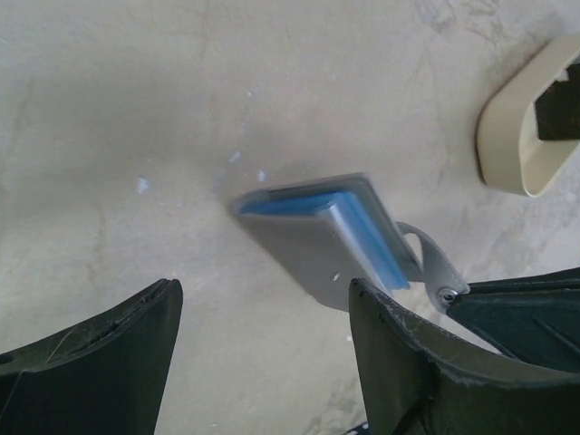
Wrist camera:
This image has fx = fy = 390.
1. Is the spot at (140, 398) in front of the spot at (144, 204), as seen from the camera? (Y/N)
Y
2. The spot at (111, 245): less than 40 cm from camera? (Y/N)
Y
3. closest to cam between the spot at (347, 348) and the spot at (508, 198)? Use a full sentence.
Depth-wise, of the spot at (347, 348) and the spot at (508, 198), the nearer is the spot at (347, 348).
